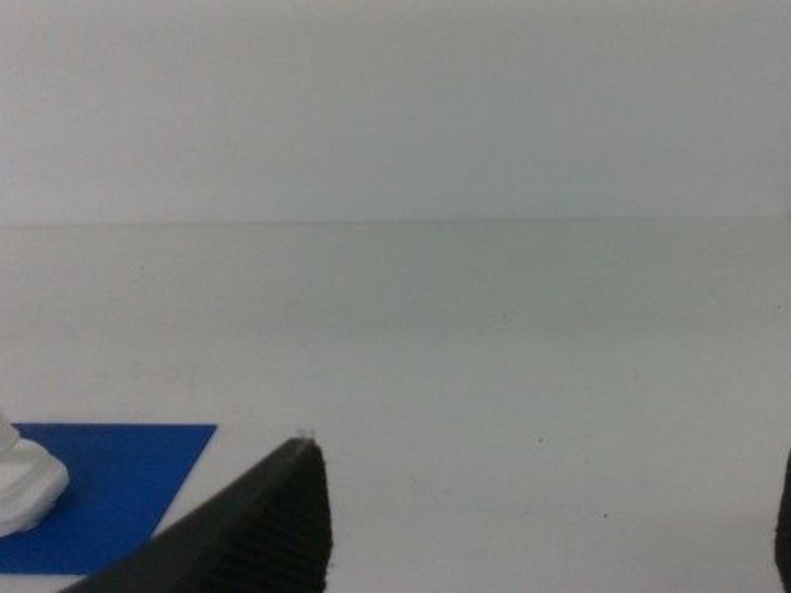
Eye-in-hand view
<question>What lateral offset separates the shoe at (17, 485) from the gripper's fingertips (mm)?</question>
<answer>Left: 225 mm</answer>
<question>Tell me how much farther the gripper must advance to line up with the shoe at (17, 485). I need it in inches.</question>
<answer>7.0 in</answer>
